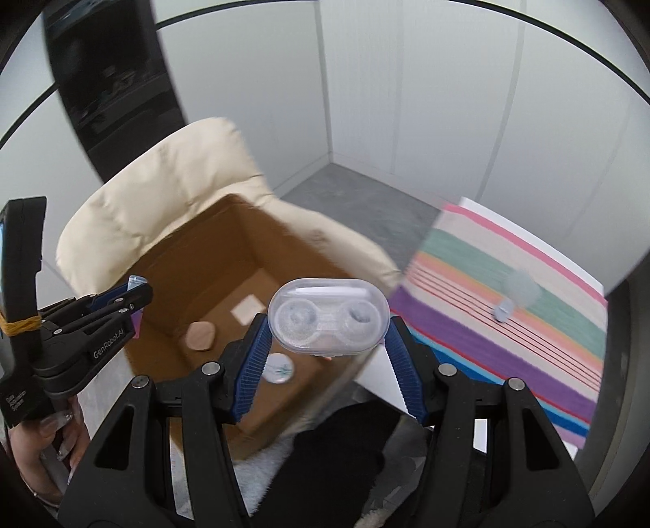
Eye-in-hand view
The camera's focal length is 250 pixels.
Depth to point (x=424, y=326), please. Give it in centimetres. Number only.
40.3

Depth to point (x=432, y=217), please. Give it in centimetres. Number only.
115.9

Depth to point (x=404, y=203), please. Give it in centimetres. Number only.
122.5

Depth to point (x=412, y=169), please. Give it in centimetres. Number only.
113.7

Depth to point (x=497, y=298), please. Give it in centimetres. Number only.
41.4

Depth to point (x=425, y=406), please. Give it in centimetres. Number only.
6.1

